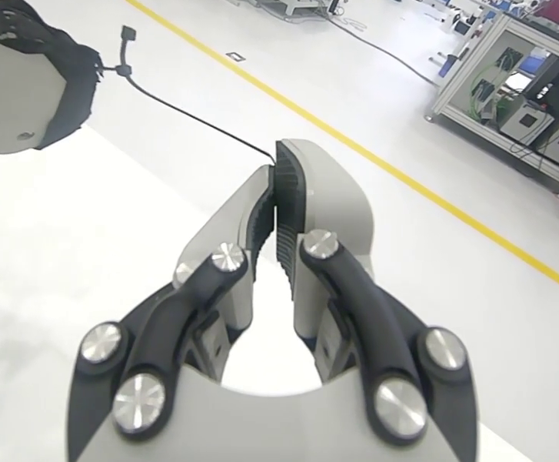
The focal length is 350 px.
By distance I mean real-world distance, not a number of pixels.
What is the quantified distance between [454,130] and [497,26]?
877 mm

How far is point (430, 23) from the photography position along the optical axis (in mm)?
5336

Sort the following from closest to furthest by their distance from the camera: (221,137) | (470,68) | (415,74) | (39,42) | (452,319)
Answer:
(39,42)
(452,319)
(221,137)
(470,68)
(415,74)

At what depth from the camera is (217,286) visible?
8.3cm

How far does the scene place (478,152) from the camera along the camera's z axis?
9.246ft

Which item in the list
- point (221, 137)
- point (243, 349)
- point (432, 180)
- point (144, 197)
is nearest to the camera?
point (243, 349)

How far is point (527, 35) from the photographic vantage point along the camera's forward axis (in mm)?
2305

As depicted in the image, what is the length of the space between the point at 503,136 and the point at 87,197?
3.174 metres

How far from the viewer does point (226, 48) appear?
7.824 ft

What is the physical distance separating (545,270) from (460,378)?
7.870 feet

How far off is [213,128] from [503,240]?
1751mm

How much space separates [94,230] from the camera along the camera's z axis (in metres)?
0.381

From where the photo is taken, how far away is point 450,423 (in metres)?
0.069

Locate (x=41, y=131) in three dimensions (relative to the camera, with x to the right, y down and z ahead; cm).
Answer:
(-9.9, -4.2, 13.4)

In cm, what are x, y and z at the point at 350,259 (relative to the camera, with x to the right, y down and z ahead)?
(1.7, 0.6, 8.8)

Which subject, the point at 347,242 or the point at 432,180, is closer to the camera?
the point at 347,242

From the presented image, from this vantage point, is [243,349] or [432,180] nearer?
[243,349]

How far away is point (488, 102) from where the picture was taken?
2.698 metres

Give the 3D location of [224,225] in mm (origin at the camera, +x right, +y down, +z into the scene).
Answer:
(-16, -3, 98)

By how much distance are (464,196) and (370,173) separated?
0.694 m

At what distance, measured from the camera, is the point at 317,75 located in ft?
8.742

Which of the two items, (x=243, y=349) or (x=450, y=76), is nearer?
(x=243, y=349)

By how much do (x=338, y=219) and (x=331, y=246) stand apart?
14mm
